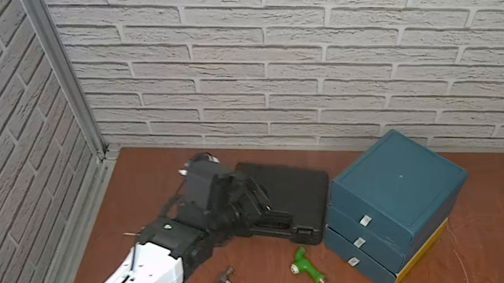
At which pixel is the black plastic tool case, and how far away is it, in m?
(262, 199), 0.749 m
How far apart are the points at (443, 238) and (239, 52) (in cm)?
63.7
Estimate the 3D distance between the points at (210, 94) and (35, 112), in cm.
39.1
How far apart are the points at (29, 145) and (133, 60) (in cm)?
30.1
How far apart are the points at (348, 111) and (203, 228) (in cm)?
67.5
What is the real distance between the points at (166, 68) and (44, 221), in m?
0.446
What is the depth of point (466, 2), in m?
0.946
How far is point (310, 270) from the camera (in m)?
0.989
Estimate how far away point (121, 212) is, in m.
1.105
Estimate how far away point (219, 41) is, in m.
1.024
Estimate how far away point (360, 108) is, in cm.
117.7
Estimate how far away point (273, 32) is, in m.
1.007
